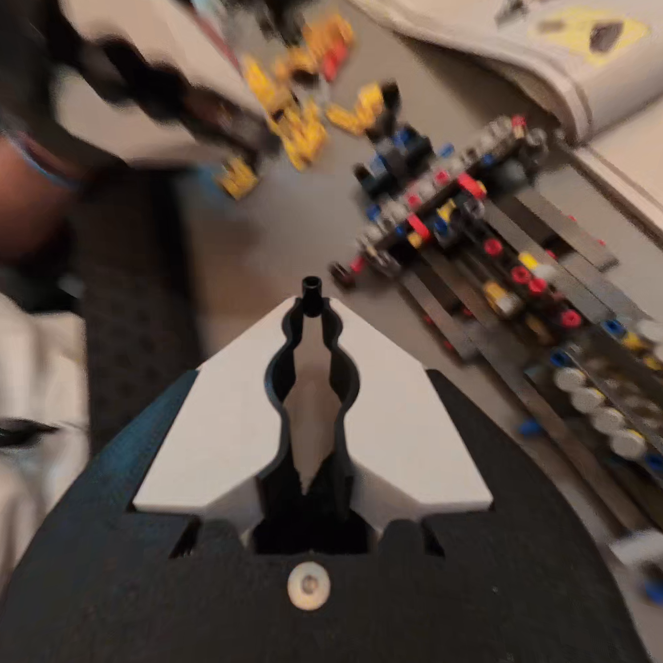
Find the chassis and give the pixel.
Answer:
[485, 262]

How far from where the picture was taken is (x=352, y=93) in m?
0.25

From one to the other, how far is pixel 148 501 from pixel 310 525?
0.445 feet

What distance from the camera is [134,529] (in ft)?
0.19

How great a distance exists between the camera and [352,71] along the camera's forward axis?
0.25 meters

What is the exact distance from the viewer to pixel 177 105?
18.3 centimetres

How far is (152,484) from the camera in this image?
6.5cm

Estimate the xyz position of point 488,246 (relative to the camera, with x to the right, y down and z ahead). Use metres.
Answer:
(0.063, -0.034, 0.149)

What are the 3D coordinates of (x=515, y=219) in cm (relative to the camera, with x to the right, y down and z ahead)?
(8.7, -5.3, 17.5)

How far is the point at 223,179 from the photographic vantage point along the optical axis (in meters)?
0.26

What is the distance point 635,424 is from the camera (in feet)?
0.39

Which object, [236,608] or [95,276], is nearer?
[236,608]

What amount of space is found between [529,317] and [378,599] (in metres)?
0.14

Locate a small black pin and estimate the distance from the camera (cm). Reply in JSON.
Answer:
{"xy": [311, 291], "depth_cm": 14.1}

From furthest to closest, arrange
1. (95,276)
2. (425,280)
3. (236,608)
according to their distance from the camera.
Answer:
1. (95,276)
2. (425,280)
3. (236,608)

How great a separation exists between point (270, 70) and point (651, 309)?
0.30 metres

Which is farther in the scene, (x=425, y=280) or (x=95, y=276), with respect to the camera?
(x=95, y=276)

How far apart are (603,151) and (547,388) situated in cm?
11.5

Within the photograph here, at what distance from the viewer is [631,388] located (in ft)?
0.43
